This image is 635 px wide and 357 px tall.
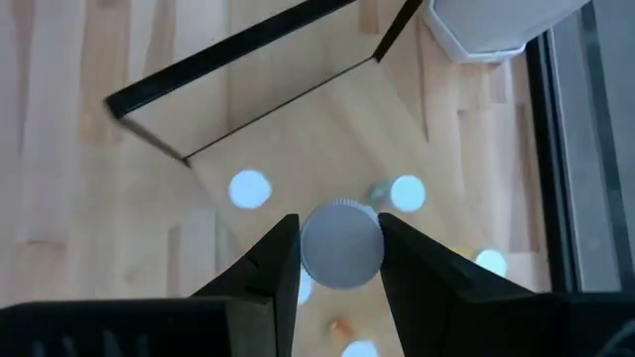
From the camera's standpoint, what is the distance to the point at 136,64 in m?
0.317

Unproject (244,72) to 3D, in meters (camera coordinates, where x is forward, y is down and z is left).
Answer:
(0.331, -0.105, 0.073)

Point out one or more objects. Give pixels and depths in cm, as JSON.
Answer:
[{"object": "white cap", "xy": [341, 246], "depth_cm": 9.4}]

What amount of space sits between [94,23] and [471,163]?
419mm

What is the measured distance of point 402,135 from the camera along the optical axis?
0.983ft

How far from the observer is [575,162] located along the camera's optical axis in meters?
0.365

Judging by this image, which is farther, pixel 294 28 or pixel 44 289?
pixel 44 289

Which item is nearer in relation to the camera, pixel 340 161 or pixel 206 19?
pixel 340 161

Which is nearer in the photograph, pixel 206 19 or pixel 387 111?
pixel 387 111

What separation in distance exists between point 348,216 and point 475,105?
1.091 feet

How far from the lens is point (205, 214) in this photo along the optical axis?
30.9cm

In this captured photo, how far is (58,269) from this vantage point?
0.285 metres

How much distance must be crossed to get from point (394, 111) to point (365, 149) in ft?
0.153

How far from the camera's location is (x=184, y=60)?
0.146m

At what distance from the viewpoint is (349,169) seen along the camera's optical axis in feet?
0.947

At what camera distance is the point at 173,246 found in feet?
0.988

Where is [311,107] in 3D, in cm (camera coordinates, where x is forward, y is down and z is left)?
(29.0, -6.0, 0.4)

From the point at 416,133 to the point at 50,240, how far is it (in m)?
0.349
